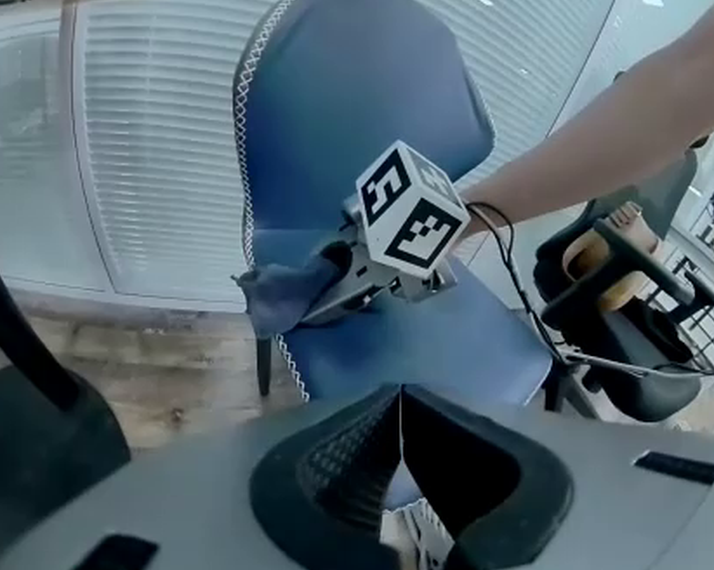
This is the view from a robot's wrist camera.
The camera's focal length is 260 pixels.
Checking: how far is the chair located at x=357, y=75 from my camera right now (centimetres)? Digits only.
27.0
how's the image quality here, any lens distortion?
Somewhat soft, with clear wide-angle distortion
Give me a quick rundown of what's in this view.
A blue chair with white cross-stitched edging sits in front of windows with blinds. Someone's arm reaches in from the right, by a hand-held device with a marker cube that's at a dark blue cloth on the seat. The camera's own gripper fills the bottom of the frame, and there's a dark chair with a bag on it off to the right.
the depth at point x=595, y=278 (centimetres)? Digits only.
38.1
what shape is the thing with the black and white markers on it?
a cube
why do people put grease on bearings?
It cuts friction and wear and helps keep out dirt and moisture.
